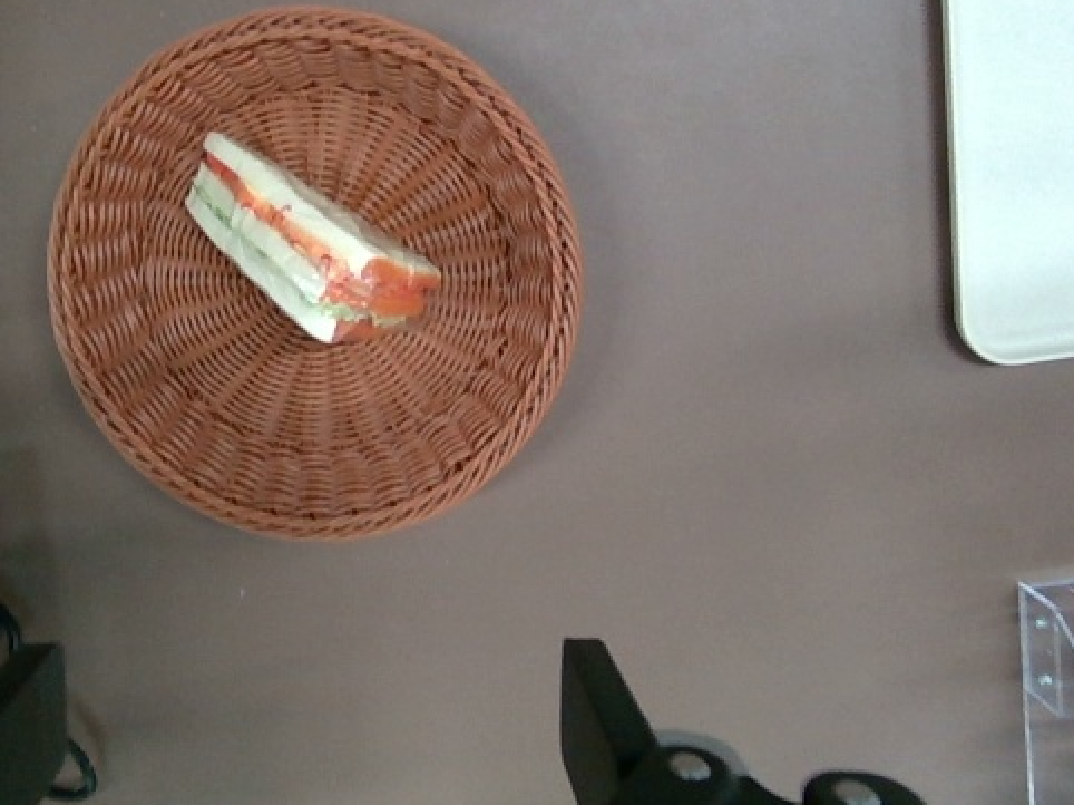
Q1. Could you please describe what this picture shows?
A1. A sandwich sits in a round, reddish-brown wicker basket on a grey-brown surface, with part of a pale tray at the upper right, a clear plastic object at the right edge, and black gripper parts at the bottom.

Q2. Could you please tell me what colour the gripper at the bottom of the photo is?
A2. The gripper is black.

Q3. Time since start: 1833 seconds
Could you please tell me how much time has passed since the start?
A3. 1833 seconds have passed since the start.

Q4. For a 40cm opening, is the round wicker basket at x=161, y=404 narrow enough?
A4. yes

